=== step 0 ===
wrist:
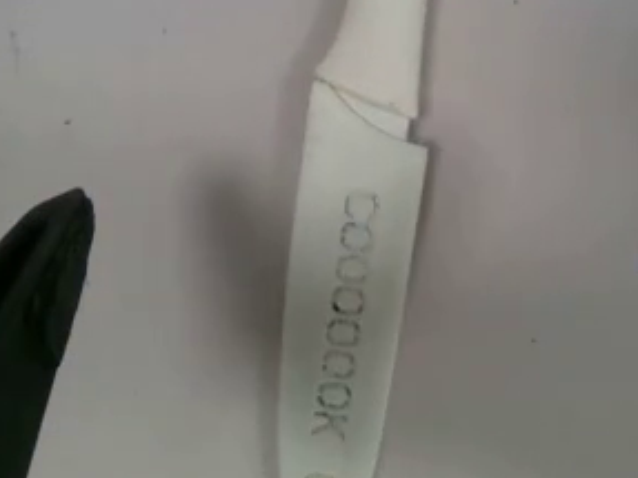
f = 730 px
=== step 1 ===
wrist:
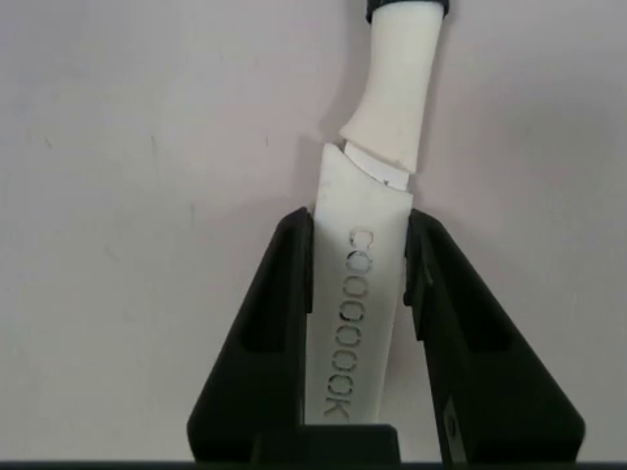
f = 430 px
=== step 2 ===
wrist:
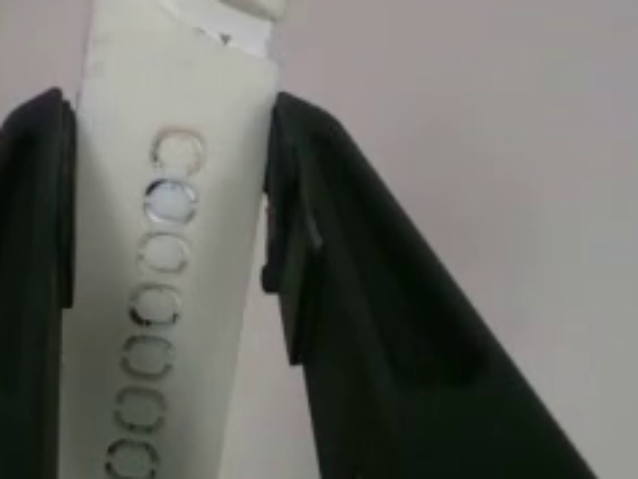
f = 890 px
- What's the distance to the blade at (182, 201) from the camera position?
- about 11.5 cm
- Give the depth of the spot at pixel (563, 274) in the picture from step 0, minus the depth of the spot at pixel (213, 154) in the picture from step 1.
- 3.4 cm
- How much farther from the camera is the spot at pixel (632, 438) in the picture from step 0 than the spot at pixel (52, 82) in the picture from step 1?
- 3.5 cm
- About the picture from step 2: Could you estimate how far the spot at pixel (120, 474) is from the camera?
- about 12.5 cm
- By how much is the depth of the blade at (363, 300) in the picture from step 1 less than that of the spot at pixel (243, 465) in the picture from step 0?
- 4.2 cm
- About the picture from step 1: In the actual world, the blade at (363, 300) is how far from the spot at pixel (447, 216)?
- about 3.4 cm
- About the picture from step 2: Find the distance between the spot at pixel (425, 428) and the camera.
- about 7.9 cm
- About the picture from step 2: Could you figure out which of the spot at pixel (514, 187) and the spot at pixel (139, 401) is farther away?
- the spot at pixel (514, 187)
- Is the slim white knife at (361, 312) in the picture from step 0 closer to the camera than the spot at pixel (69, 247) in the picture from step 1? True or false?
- false
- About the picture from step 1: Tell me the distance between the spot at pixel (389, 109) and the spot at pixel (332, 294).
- about 5.4 cm
